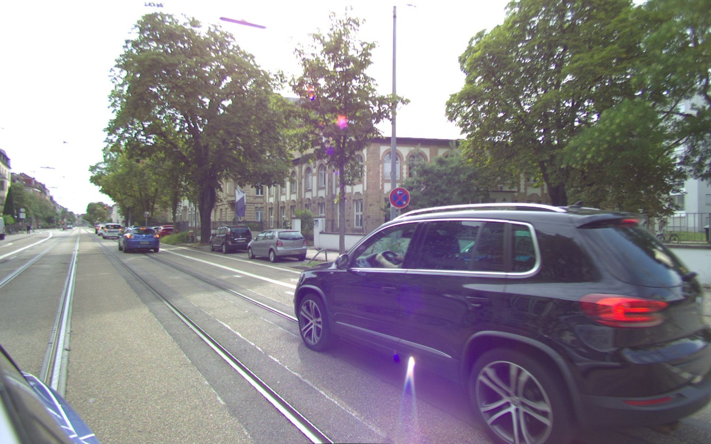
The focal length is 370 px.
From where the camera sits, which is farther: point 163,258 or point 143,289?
point 163,258

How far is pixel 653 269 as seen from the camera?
200 cm

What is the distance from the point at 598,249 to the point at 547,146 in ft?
63.7

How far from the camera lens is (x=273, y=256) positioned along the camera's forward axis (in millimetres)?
16237

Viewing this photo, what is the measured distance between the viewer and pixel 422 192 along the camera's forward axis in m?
21.7

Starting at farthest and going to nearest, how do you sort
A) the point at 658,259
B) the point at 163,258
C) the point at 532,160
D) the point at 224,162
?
the point at 224,162
the point at 532,160
the point at 163,258
the point at 658,259

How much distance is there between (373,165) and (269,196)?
754 inches

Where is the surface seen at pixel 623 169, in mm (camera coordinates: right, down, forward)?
(11288, -2061, 15281)

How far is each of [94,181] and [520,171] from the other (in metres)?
66.0

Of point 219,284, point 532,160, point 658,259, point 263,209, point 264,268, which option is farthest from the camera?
point 263,209

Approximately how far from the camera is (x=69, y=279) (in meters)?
10.7

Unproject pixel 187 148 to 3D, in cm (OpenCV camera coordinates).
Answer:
(-1153, -502, 2628)

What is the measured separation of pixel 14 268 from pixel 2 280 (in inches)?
158

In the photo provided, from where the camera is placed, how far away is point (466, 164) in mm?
23294

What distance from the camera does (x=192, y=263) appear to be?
1551cm

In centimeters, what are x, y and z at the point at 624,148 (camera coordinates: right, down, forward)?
(1218, -313, 1636)

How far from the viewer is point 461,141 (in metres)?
24.3

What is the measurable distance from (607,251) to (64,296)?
9.65 m

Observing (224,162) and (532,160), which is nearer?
(532,160)

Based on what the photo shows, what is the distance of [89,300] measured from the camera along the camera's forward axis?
732 centimetres

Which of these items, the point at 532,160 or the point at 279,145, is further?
the point at 279,145

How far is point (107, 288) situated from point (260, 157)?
1617cm

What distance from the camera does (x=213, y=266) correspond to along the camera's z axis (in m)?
14.3
